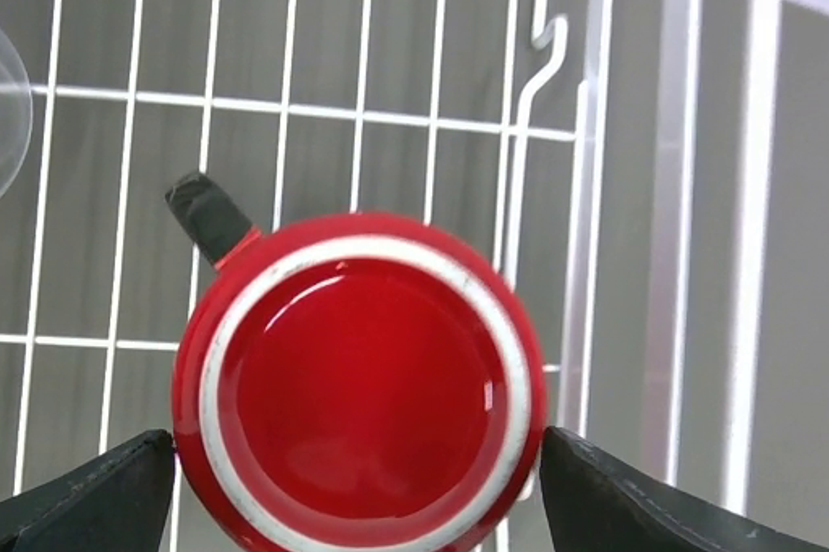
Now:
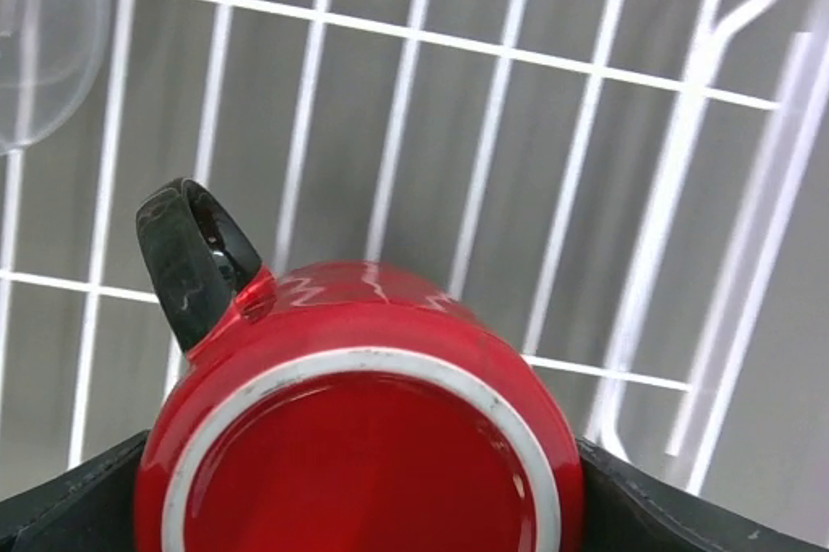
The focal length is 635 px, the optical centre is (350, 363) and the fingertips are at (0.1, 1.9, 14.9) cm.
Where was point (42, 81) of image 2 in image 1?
out of view
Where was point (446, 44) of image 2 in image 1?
[309, 114]
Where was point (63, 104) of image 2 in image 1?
[0, 184]
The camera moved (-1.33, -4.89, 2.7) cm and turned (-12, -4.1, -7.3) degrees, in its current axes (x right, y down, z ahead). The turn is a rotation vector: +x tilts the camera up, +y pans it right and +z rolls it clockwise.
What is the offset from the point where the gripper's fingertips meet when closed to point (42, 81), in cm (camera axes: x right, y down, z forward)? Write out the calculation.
Same point in image 1: out of view, so can't triangulate
Estimated depth ~ 18.0 cm
Right of the camera = (x - centre x) * depth / focal length = (42 - 350) * 18.0 / 635 = -8.7 cm
Down from the camera = (y - centre y) * depth / focal length = (81 - 363) * 18.0 / 635 = -8.0 cm
Offset = (right, down, depth) - fingertips = (-8.7, -8.0, 18.0) - (0.1, 1.9, 14.9) = (-8.8, -9.9, 3.1) cm
Would the fingertips close on that exact spot? no
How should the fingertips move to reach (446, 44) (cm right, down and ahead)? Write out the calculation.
Same point in image 1: (309, 114)
Lens distortion: small
Without the rotation = (309, 114) rotated by (12, 4.1, 7.3) degrees = (397, -56)
Disparity in y = -56 - 44 = -100 px
Pixels from centre = -56 - 363 = -419 px
Depth = (focal length * move down - pixels from centre * move ahead) / disparity = (635 * (-4.89) - (-419) * 2.7) / (-100) = (-3105.15 - (-1131.3)) / (-100) = -1973.85 / (-100) = 19.7 cm
Right of the camera ~ 3.0 cm
Down from the camera ~ -10.0 cm
Offset = (right, down, depth) - fingertips = (3.0, -10.0, 19.7) - (0.1, 1.9, 14.9) = (2.9, -11.9, 4.8) cm
Would the fingertips close on that exact spot? no
